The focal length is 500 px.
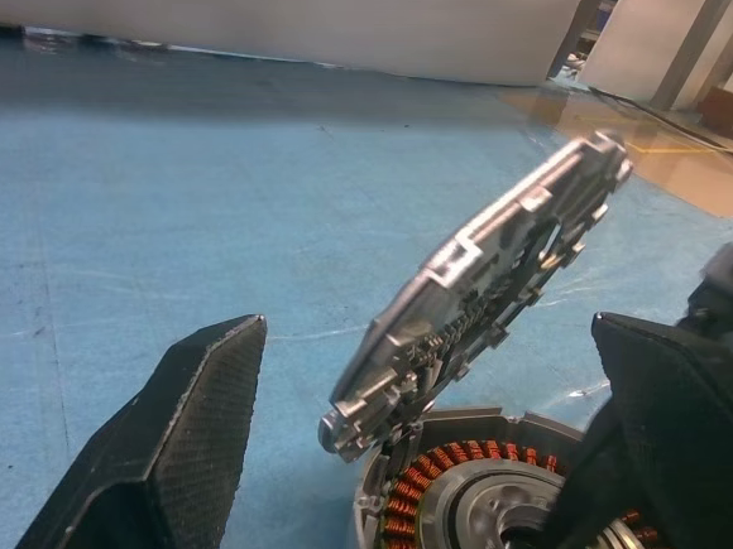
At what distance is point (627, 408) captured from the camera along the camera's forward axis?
3.43 inches

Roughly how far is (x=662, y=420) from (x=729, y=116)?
1.022 meters

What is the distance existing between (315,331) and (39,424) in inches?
4.04

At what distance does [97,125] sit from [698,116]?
0.998 meters

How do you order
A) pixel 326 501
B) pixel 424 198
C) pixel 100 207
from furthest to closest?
1. pixel 424 198
2. pixel 100 207
3. pixel 326 501

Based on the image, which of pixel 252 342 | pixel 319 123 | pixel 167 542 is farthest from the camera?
pixel 319 123

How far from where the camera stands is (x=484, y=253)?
0.327ft

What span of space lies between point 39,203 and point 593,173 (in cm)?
26.3

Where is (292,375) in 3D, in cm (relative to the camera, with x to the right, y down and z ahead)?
(-2.8, 3.9, 18.7)

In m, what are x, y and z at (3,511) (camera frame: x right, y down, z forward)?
(-0.094, 0.062, 0.127)

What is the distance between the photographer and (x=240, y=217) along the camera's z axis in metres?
0.282

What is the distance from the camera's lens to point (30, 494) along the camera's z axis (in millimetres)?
131

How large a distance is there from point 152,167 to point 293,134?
0.445ft

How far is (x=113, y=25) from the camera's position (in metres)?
0.479

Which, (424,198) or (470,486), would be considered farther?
(424,198)

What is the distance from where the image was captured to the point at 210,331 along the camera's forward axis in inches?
3.46

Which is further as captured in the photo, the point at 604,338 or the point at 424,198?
the point at 424,198

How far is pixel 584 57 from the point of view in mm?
916

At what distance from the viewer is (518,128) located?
60.3 centimetres

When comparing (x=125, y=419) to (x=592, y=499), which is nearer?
(x=125, y=419)

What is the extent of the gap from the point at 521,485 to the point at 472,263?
73mm

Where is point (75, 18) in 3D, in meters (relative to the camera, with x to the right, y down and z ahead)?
(-0.268, -0.237, 0.459)

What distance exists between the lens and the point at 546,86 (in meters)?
0.901
